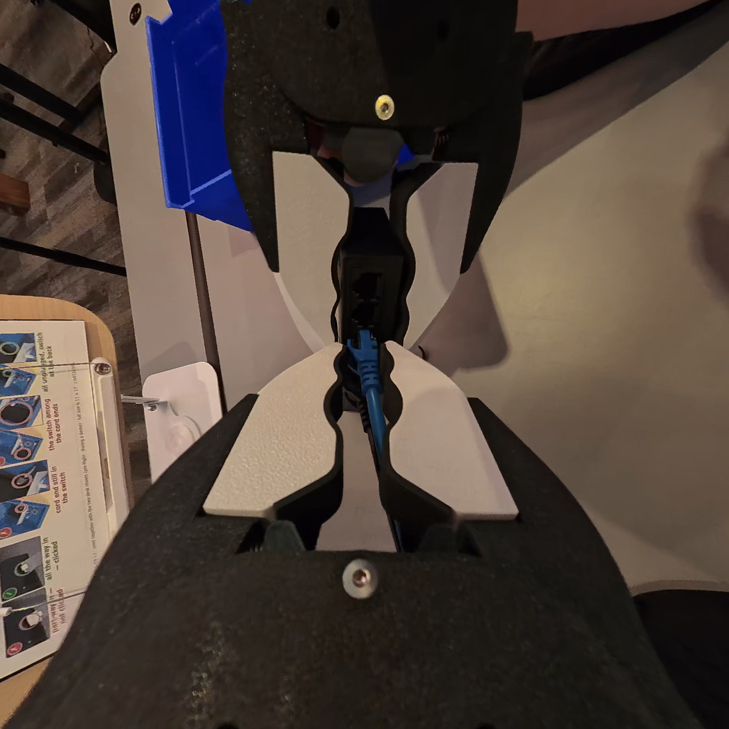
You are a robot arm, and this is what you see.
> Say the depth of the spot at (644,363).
23.7 centimeters
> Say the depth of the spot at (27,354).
27.2 centimeters
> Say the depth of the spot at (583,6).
17.6 centimeters
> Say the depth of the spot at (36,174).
209.2 centimeters
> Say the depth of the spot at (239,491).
6.7 centimeters
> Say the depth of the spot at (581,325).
25.4 centimeters
